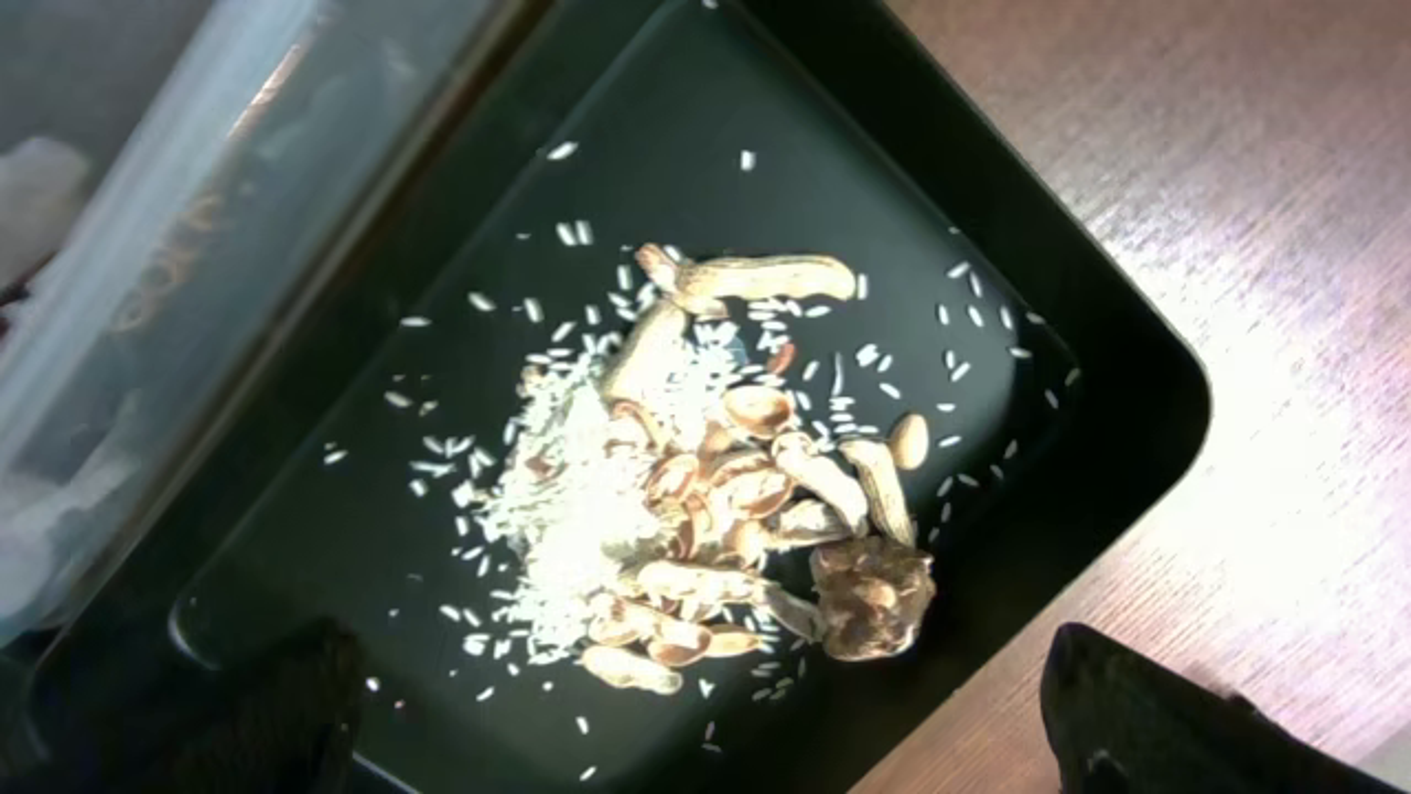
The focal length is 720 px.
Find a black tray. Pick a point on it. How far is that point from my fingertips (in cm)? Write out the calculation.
Where the fingertips would meet: pixel (697, 657), depth ≈ 9.5 cm
Black tray: pixel (673, 84), depth ≈ 19.1 cm
Forward = object depth − fingertip depth = 19.1 − 9.5 = 9.6 cm
Right of the fingertips ≈ -0.7 cm
Down from the fingertips ≈ -11.8 cm
Total distance = √(forward² + right² + down²) = √(9.6² + (-0.7)² + (-11.8)²) = 15.2 cm
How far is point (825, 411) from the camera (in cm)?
21.4
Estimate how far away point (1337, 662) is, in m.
0.253
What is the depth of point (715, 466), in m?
0.211
